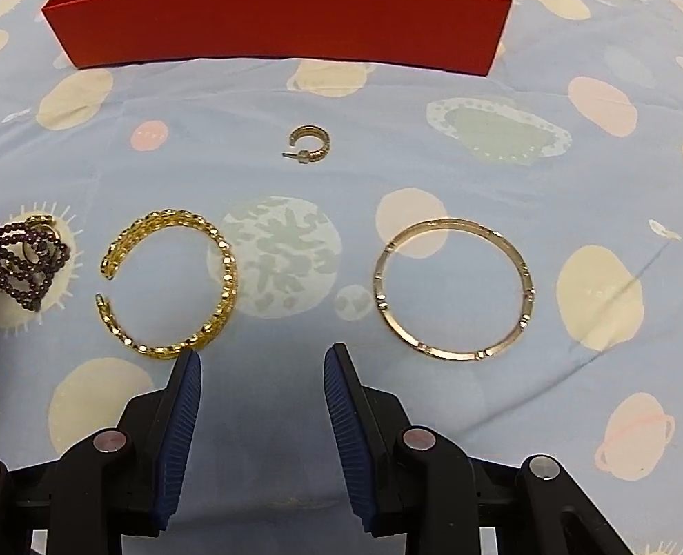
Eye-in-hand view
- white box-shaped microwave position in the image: Not in view.
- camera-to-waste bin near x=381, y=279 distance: Not found.
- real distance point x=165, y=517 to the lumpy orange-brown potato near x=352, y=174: Not in frame.
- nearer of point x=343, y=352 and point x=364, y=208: Point x=343, y=352.
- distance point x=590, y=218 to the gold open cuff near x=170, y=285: 7.1 inches.
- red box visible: Yes.
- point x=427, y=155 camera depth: 6.9 inches.
